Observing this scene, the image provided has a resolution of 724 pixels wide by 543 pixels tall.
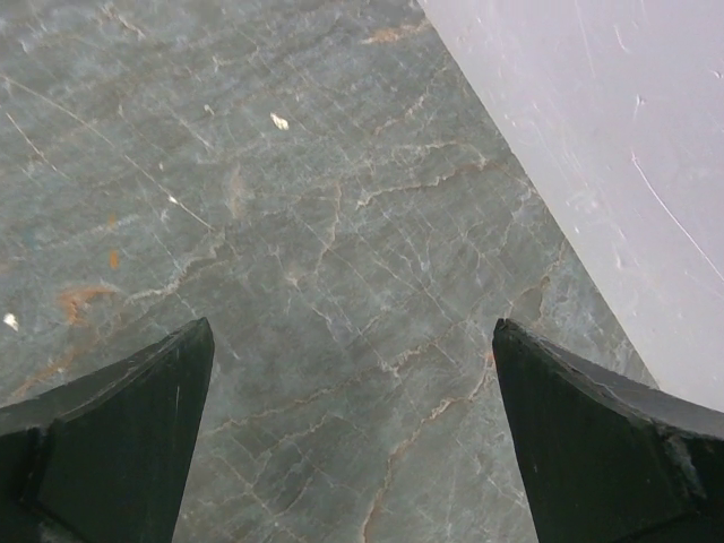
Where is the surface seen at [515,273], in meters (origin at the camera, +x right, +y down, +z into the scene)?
(0.084, 0.001, 0.268)

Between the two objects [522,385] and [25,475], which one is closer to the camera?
[25,475]

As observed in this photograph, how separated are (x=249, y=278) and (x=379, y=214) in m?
0.08

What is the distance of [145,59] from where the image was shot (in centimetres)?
22.3

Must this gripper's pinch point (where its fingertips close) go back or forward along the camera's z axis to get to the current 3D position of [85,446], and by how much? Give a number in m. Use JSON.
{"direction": "back", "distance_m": 0.071}

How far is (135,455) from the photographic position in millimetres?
96

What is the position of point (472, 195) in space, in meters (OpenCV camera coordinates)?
(0.063, -0.044, 0.280)

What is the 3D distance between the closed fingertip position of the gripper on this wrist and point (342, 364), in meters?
0.06

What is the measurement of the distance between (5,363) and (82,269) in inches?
1.53

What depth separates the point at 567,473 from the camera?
0.10 meters

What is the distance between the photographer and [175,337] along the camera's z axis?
0.12m

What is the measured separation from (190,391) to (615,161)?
28.9 centimetres

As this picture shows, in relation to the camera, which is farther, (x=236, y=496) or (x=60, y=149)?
(x=60, y=149)

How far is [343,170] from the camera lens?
9.70 inches

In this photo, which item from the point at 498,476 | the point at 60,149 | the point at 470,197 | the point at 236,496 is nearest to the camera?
the point at 236,496

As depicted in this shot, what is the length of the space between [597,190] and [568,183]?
2.0 centimetres

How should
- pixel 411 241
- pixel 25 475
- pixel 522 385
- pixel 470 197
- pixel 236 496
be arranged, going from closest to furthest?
pixel 25 475, pixel 522 385, pixel 236 496, pixel 411 241, pixel 470 197

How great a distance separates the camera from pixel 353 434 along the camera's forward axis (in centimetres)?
19.2

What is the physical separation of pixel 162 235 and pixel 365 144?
11.9 centimetres

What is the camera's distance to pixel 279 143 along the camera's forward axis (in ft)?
0.78

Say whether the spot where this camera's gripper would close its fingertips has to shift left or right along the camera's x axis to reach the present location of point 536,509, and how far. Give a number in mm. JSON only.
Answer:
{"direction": "right", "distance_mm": 44}

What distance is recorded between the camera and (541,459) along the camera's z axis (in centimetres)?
11.1

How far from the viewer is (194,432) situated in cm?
12.9

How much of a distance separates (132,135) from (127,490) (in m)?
0.16

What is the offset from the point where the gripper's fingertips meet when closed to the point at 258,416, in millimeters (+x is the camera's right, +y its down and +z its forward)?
(-35, 36, 30)

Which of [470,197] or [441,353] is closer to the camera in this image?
[441,353]

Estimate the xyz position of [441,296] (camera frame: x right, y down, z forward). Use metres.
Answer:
(0.039, 0.012, 0.240)
